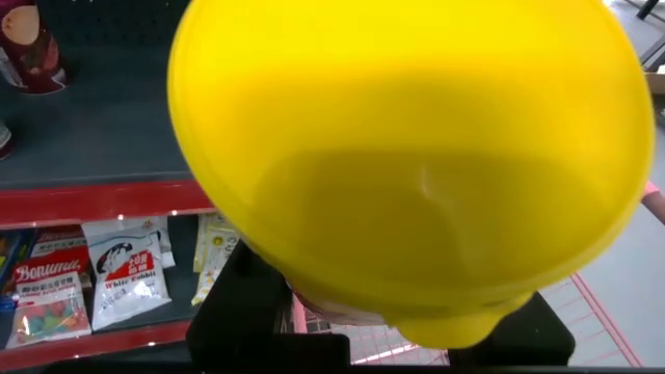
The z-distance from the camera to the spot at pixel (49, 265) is 650mm.
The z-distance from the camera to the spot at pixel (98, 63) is 491mm.
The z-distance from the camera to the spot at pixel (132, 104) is 437mm.
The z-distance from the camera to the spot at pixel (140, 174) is 358mm.
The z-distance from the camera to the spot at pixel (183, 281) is 706mm.
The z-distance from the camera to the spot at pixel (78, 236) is 718mm.
